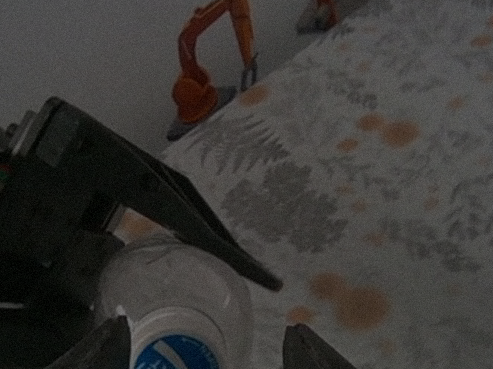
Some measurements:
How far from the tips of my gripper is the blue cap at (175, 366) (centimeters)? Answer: 1.8 cm
